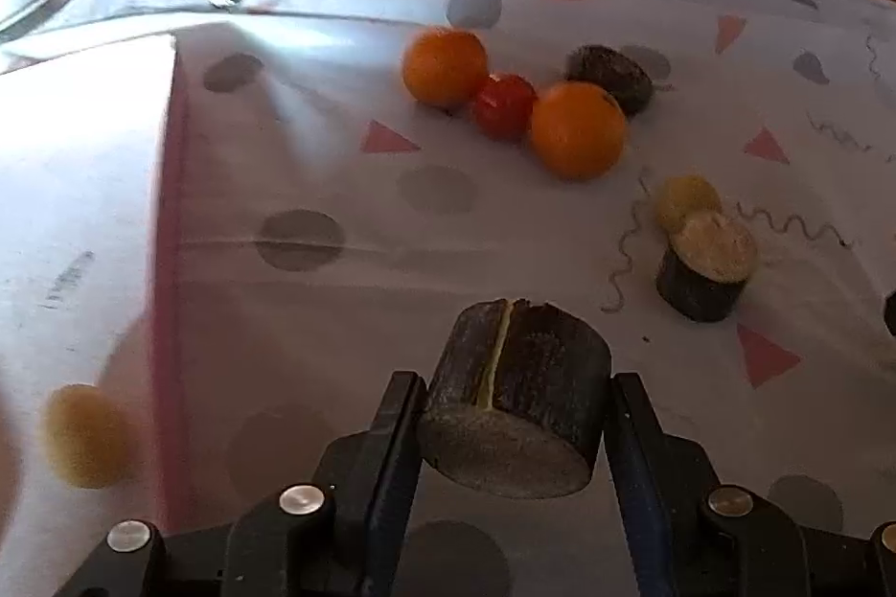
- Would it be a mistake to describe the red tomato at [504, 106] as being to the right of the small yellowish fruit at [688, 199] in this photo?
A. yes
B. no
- A
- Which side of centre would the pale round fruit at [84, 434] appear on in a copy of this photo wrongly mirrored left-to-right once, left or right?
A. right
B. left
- A
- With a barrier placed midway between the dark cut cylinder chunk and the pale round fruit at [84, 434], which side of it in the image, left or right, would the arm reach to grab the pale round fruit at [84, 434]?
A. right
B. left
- B
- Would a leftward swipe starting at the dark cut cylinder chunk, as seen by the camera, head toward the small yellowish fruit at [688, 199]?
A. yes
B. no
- B
